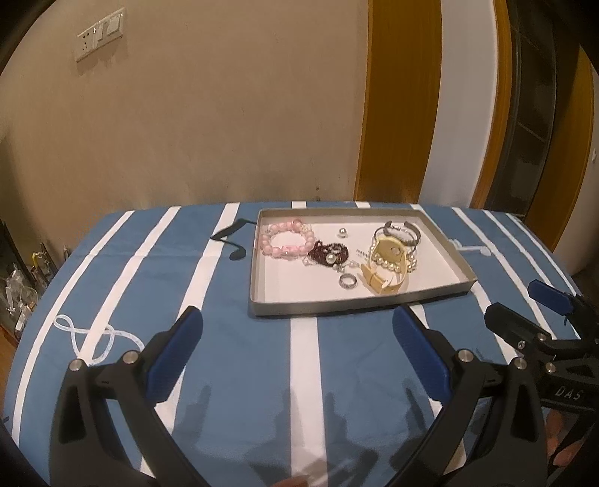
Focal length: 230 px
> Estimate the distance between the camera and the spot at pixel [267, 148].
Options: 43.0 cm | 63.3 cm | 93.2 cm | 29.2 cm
43.0 cm
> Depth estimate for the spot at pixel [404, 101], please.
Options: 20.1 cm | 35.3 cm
35.3 cm
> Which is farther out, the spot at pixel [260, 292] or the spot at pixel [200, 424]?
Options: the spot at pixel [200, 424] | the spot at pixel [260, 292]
the spot at pixel [260, 292]
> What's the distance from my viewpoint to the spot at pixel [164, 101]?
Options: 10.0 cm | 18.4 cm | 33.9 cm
33.9 cm
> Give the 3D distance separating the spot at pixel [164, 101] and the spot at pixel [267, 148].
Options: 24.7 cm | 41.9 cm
24.7 cm
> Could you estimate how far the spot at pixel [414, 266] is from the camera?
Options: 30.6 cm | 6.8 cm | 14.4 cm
30.6 cm
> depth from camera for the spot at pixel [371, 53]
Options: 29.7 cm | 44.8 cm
29.7 cm
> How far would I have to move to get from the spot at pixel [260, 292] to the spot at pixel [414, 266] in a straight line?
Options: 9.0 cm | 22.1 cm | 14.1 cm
22.1 cm
